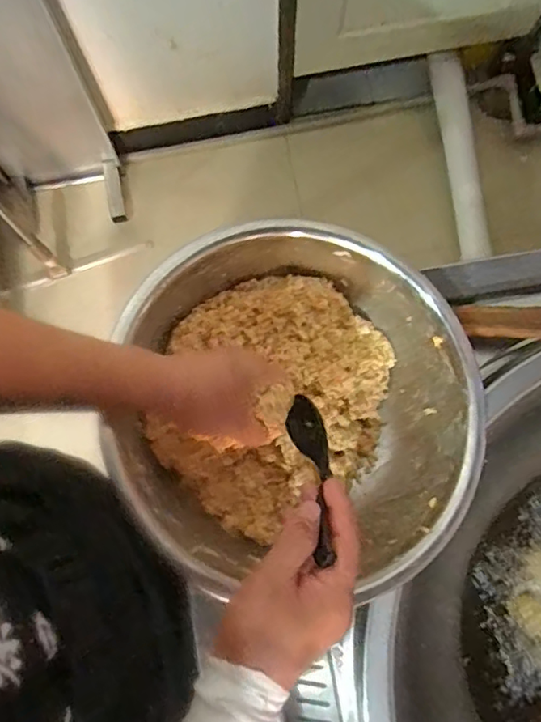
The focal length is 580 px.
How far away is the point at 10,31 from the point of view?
1.175 m

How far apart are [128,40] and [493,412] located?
41.48 inches

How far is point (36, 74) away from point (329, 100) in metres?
0.693

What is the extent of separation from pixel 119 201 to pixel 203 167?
235 mm

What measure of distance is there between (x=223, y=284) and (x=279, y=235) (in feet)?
0.287

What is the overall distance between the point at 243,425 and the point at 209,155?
1.167m

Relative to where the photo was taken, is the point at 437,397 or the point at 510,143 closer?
the point at 437,397

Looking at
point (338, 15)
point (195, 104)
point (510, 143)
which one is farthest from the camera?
point (510, 143)

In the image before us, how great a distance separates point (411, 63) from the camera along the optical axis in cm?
144.2

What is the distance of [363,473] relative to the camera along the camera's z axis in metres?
0.656

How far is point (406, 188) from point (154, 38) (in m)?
0.734

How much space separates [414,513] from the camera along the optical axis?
580 millimetres

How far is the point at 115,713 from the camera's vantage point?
324mm

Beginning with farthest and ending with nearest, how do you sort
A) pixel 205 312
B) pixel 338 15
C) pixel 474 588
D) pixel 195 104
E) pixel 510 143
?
1. pixel 510 143
2. pixel 195 104
3. pixel 338 15
4. pixel 474 588
5. pixel 205 312

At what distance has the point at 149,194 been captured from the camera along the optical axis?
1483 mm

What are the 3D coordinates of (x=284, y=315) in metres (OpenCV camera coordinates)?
(0.015, -0.050, 0.627)

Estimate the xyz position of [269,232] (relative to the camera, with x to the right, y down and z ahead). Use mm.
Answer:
(-1, -129, 578)

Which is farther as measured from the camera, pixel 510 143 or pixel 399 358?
pixel 510 143

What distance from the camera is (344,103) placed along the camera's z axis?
1.472m

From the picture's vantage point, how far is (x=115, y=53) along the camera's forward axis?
48.02 inches

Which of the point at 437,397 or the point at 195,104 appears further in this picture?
the point at 195,104

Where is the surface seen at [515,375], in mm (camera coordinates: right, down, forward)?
(276, 17, 647)

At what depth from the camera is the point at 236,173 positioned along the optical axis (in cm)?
150.6
